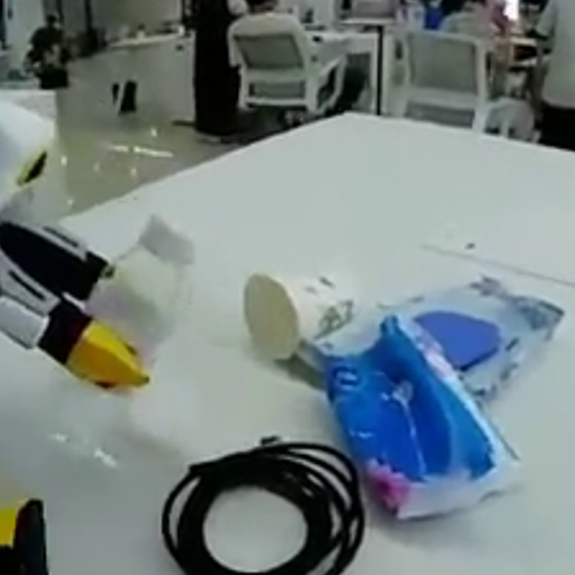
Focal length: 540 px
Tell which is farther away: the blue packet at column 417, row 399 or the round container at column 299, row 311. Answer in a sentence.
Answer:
Ranking the blue packet at column 417, row 399 and the round container at column 299, row 311 by depth, the farther comes out as the round container.
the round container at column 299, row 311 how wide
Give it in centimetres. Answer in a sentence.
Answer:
To grasp the round container at column 299, row 311, the gripper must open about 6.2 cm.
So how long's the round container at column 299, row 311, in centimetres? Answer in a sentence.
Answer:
The length of the round container at column 299, row 311 is about 9.0 cm.
